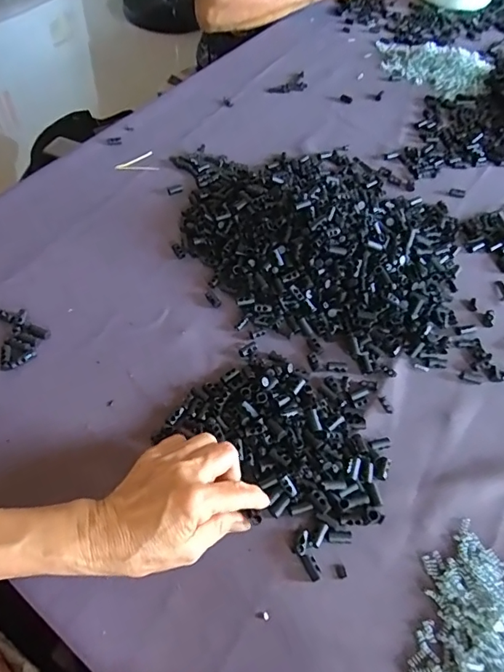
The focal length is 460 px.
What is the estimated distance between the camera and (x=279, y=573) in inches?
13.82

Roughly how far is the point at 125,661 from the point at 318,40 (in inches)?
38.22

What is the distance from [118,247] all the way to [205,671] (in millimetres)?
403

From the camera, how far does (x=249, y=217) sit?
514 mm

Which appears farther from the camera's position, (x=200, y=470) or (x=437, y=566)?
(x=437, y=566)

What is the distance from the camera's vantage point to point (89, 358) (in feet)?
1.427

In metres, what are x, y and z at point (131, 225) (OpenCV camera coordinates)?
(-0.146, -0.133, 0.542)

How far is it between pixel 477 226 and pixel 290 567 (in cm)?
45.9

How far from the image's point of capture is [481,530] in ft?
1.269

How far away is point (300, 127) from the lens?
699 mm

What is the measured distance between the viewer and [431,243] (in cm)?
55.0

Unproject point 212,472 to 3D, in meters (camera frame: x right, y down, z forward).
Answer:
(-0.030, 0.098, 0.335)

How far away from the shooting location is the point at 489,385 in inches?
18.33

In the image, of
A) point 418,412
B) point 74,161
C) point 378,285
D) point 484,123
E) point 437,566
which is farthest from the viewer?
point 484,123

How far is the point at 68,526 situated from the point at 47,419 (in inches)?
5.01

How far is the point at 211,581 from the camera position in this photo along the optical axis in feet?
1.110

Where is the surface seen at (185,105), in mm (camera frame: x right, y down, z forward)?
(-105, -359, 703)

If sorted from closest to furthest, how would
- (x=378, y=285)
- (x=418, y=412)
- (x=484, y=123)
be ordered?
(x=418, y=412), (x=378, y=285), (x=484, y=123)

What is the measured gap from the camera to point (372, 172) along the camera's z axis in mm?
639

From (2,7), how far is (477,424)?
283.3 cm

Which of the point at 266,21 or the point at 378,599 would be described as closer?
the point at 378,599

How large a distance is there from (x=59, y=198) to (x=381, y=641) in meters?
0.551

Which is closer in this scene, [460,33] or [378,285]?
[378,285]
